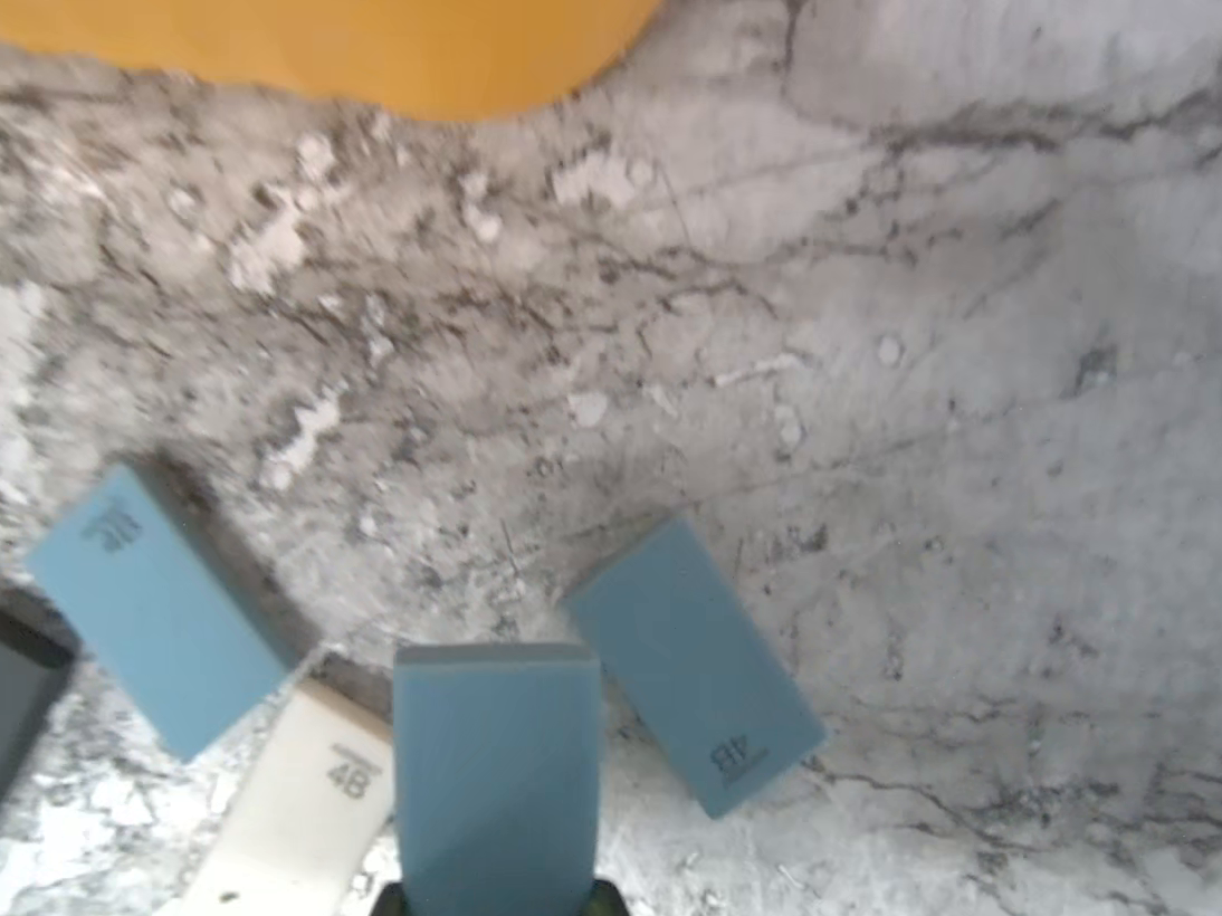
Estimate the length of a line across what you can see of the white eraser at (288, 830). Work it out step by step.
Real size ≈ 2.4 cm
Endpoints: (234, 802), (358, 868)
Size in the image = √((358 - 234)² + (868 - 802)²) = 140 px
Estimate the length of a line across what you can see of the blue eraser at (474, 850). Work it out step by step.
Real size ≈ 2.2 cm
Endpoints: (400, 852), (595, 849)
Size in the image = √((595 - 400)² + (852 - 849)²) = 195 px
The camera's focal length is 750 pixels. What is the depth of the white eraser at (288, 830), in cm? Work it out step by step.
Distance = focal length · real size / size in the image = 750 · 2.4 / 140 = 12.9 cm
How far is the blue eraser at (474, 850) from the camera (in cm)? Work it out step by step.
Distance = focal length · real size / size in the image = 750 · 2.2 / 195 = 8.5 cm
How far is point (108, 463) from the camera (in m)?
0.139
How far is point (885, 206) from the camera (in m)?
0.137
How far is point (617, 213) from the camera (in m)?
0.137
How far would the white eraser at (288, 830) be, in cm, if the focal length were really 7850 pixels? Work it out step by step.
Distance = focal length · real size / size in the image = 7850 · 2.4 / 140 = 134.6 cm
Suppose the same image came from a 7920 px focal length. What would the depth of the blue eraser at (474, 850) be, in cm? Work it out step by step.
Distance = focal length · real size / size in the image = 7920 · 2.2 / 195 = 89.4 cm
